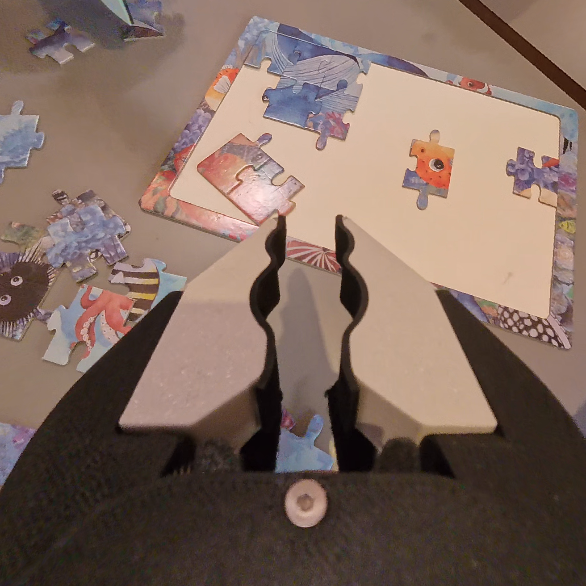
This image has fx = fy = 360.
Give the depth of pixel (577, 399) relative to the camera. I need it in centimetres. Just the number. 21.9
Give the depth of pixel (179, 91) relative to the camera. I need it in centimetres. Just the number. 28.0
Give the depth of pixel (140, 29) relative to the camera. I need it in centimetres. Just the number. 29.8
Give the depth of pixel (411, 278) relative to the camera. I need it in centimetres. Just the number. 9.8
